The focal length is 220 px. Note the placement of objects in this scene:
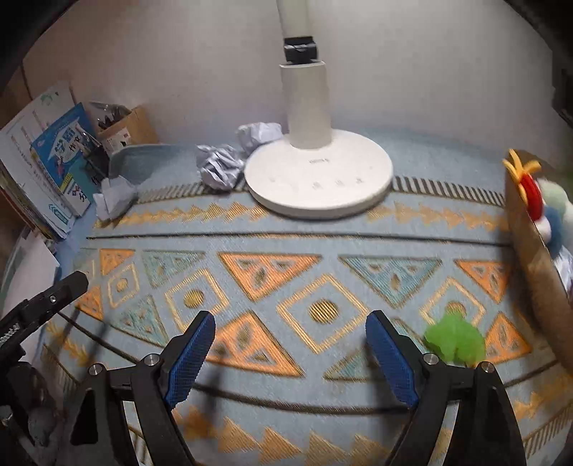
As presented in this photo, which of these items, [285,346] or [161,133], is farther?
[161,133]

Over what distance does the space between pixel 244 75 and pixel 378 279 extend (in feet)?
0.985

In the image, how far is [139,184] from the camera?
0.980 ft

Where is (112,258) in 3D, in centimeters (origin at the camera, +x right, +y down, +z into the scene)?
(-21.8, 0.6, 20.9)

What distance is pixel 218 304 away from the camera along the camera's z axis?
0.521ft

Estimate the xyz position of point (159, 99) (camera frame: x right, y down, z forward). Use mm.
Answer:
(-211, -253, 247)

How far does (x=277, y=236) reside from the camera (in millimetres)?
188

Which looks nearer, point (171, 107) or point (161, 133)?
point (171, 107)

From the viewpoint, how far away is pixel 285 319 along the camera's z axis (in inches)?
5.72

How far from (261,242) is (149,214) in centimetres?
17.3

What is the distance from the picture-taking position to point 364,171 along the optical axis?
197mm

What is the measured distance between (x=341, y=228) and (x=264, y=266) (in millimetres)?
72

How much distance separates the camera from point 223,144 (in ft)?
1.031

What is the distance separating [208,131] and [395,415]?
1.336 feet

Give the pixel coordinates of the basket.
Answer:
[537,244]

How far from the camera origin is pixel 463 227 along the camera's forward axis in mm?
164

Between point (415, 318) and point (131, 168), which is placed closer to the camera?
point (415, 318)

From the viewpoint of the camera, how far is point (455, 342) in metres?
0.098
